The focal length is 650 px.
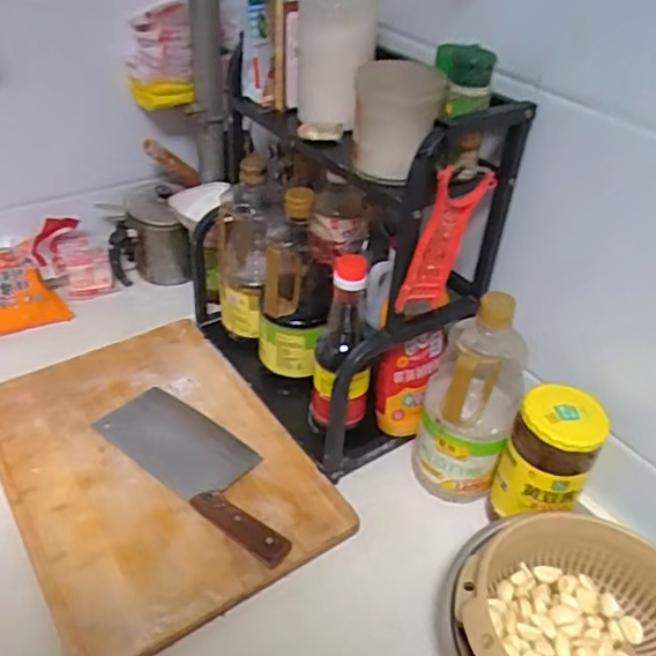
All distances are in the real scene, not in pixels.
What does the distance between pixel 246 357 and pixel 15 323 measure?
34.3cm

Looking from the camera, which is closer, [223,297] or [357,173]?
[357,173]

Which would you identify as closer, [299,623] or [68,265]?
[299,623]

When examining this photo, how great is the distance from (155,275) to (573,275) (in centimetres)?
67.1

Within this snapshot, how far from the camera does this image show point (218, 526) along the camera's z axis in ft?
2.242

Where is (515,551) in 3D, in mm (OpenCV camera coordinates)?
(183, 218, 632)

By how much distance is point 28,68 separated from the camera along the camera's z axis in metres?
1.046

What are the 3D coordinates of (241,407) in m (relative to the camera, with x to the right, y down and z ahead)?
(-0.112, 0.103, 0.841)

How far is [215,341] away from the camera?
38.01 inches

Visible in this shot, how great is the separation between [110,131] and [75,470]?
0.539 metres

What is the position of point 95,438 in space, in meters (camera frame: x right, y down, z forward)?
(-0.282, 0.134, 0.786)

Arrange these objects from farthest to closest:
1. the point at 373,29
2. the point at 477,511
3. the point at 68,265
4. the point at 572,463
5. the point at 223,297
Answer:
1. the point at 68,265
2. the point at 223,297
3. the point at 477,511
4. the point at 373,29
5. the point at 572,463

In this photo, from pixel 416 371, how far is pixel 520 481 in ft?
0.568

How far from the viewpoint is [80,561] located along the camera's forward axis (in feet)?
2.170

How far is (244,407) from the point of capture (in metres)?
0.841

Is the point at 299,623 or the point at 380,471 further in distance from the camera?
the point at 380,471

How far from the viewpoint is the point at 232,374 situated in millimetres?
895

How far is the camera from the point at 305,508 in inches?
27.89

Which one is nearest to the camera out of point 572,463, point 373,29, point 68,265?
point 572,463

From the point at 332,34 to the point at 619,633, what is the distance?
64.8 centimetres

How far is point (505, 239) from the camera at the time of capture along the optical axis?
701 mm

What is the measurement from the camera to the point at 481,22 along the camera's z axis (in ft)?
2.199

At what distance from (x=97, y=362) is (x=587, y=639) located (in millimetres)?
673
